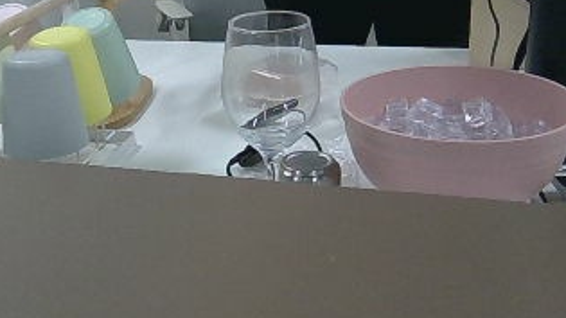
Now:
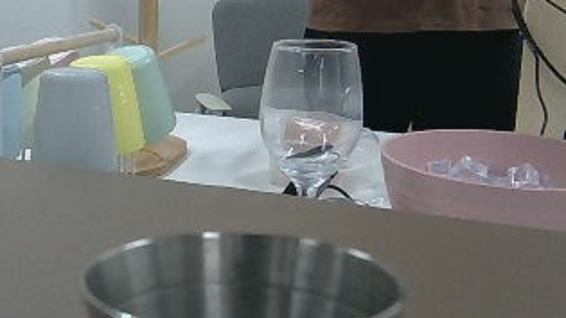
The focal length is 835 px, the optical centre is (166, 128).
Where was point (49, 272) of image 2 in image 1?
[38, 304]
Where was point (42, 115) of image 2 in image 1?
[9, 104]
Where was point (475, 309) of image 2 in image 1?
[431, 310]
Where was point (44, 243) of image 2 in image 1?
[29, 267]
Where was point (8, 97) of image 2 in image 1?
out of view
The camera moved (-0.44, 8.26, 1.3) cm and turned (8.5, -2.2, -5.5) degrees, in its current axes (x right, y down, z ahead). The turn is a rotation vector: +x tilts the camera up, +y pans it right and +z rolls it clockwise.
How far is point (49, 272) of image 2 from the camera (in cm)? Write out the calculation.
Match in image 1: (38, 304)
Lens distortion: small
Corrected for the turn = (38, 304) rotated by (-8.5, 2.2, 5.5) degrees = (43, 425)
Disparity in y = 425 - 272 = 153 px
Pixels from centre = 425 - 128 = 297 px
Depth = (focal length * move down - pixels from centre * move ahead) / disparity = (835 * 8.26 - 297 * 1.3) / 153 = (6897.1 - 386.1) / 153 = 6511 / 153 = 42.6 cm
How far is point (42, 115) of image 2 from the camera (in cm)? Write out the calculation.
Match in image 1: (9, 104)
Lens distortion: small
Corrected for the turn = (9, 104) rotated by (-8.5, 2.2, 5.5) degrees = (38, 214)
Disparity in y = 214 - 115 = 99 px
Pixels from centre = 214 - 128 = 86 px
Depth = (focal length * move down - pixels from centre * move ahead) / disparity = (835 * 8.26 - 86 * 1.3) / 99 = (6897.1 - 111.8) / 99 = 6785.3 / 99 = 68.5 cm
